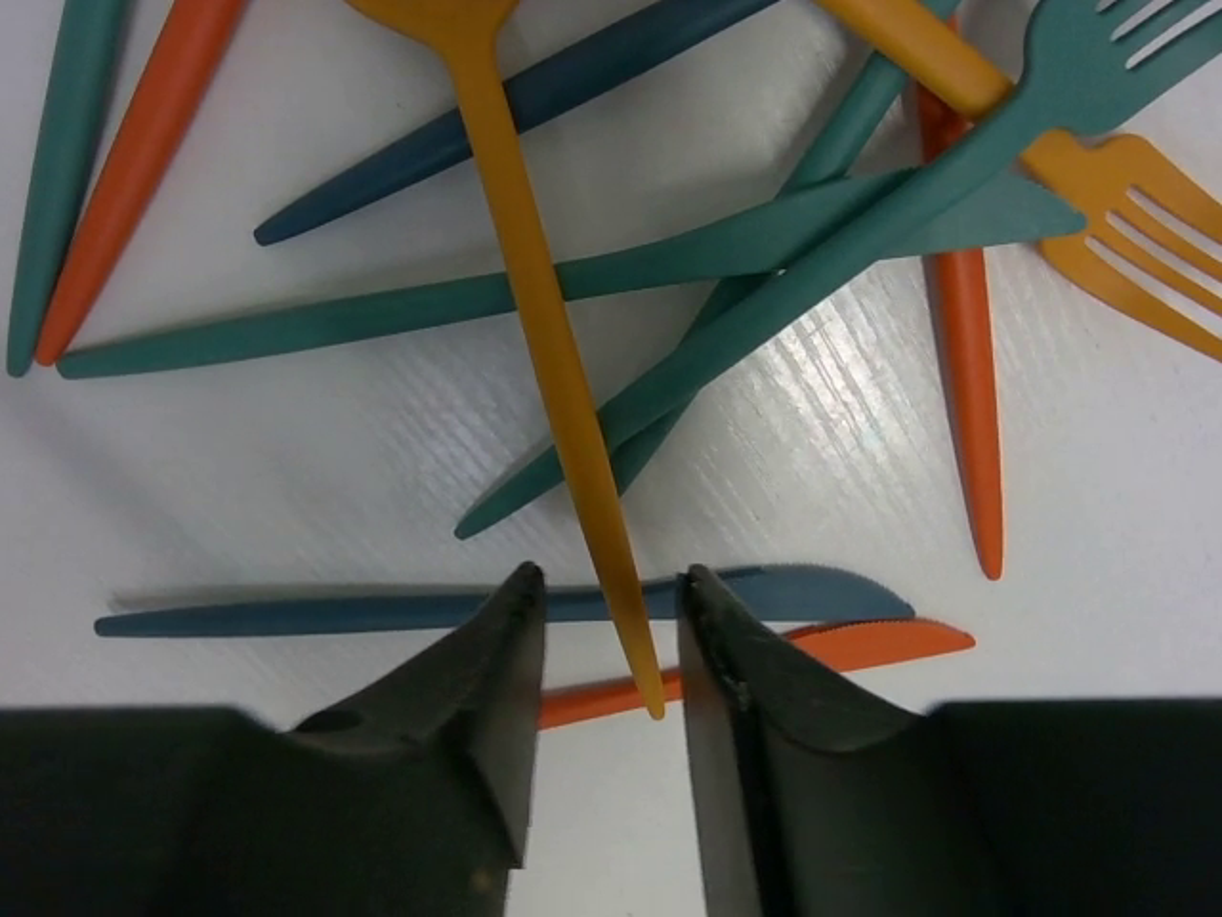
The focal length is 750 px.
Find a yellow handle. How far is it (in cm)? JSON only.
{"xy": [478, 81], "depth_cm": 11.3}
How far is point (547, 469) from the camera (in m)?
0.153
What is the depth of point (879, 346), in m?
0.144
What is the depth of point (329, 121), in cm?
12.8
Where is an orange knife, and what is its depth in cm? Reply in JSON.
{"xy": [863, 644], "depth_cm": 17.5}
